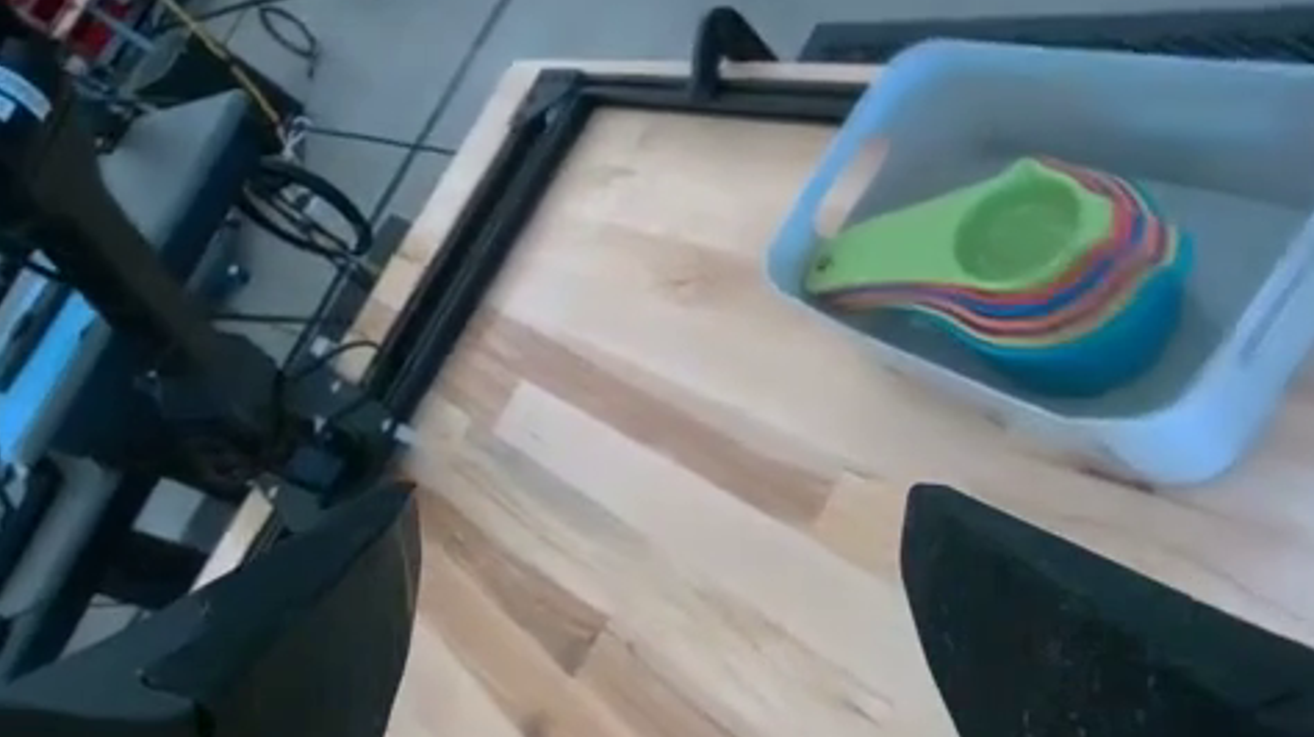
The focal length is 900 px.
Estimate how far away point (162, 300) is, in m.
0.594
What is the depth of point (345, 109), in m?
3.697
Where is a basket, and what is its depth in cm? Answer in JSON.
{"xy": [1237, 367], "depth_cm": 29.1}
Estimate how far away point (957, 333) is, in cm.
37.2
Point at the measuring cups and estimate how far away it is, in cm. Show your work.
Position in the image: (1021, 261)
Edges: (894, 209), (1177, 321)
Size in the image = sqrt((1177 - 894)^2 + (321 - 209)^2) = 304 px
Actual size: about 11.7 cm
Distance = focal length * actual size / size in the image = 900 * 11.7 / 304 = 34.6 cm
